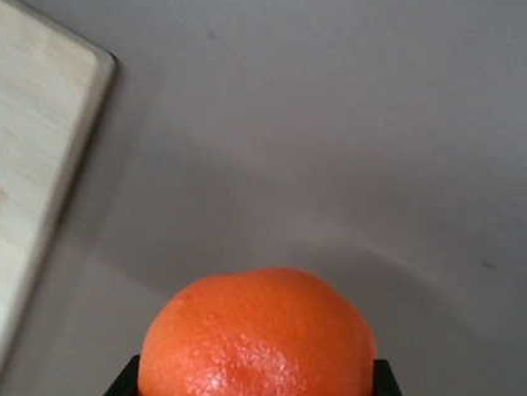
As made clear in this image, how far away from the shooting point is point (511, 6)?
0.639ft

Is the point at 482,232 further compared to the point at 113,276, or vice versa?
the point at 113,276

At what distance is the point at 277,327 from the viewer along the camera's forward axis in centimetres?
12.6

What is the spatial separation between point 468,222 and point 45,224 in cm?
21.0

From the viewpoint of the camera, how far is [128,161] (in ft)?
0.81

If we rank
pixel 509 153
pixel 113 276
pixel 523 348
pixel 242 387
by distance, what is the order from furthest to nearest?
pixel 113 276, pixel 523 348, pixel 509 153, pixel 242 387

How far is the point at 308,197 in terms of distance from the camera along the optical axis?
23.2 cm

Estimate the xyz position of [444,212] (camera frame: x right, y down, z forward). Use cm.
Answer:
(8.5, 0.7, 22.2)

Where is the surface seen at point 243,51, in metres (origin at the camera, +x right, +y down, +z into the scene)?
(-0.009, -0.065, 0.221)

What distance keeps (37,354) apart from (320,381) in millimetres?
228

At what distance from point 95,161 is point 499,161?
7.61 inches

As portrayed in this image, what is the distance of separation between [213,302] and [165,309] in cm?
1.7

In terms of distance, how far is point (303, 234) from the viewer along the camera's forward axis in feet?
0.78

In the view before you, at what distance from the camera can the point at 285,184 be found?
0.765ft

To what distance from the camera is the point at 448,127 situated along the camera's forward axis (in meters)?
0.21

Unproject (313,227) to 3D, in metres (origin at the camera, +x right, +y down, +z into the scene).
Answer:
(0.025, 0.014, 0.236)

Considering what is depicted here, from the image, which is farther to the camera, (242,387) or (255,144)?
(255,144)

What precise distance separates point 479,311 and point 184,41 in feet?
0.62

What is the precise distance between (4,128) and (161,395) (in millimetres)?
172

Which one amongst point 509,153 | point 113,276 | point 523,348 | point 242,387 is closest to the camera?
point 242,387

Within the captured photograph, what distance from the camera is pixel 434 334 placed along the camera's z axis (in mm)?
238

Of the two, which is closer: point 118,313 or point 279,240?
point 279,240

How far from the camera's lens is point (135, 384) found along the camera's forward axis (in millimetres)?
137
